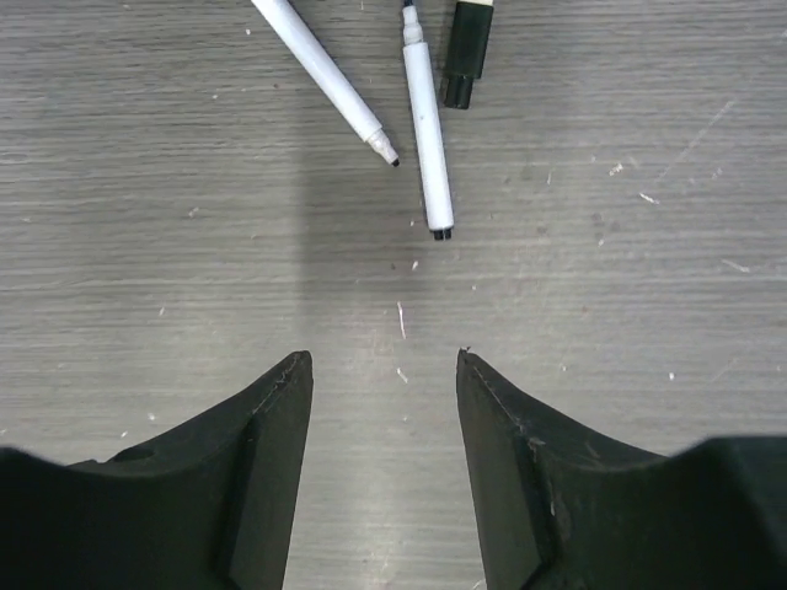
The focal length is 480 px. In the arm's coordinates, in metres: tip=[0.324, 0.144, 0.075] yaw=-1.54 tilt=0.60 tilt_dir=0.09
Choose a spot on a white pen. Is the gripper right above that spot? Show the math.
White pen: at (342, 103)
Going straight down, the gripper lands at: (388, 304)
Error right in the picture: about -0.017 m
Error up in the picture: about 0.080 m
Picture right, in the arm's axes = (cos(yaw), sin(yaw)) = (cos(-1.54), sin(-1.54)) = (0.031, -1.000)
Picture up, in the arm's axes = (-sin(yaw), cos(yaw)) = (1.000, 0.031)
Move = error right * picture right + error up * picture up = -0.017 * (0.031, -1.000) + 0.080 * (1.000, 0.031) = (0.079, 0.019) m
Goal = tip + move = (0.324, 0.144) + (0.079, 0.019) = (0.403, 0.163) m
Length of the move = sqrt(0.079^2 + 0.019^2) = 0.081 m
Lined up (within 0.02 m)? 0.081 >= 0.02, so no
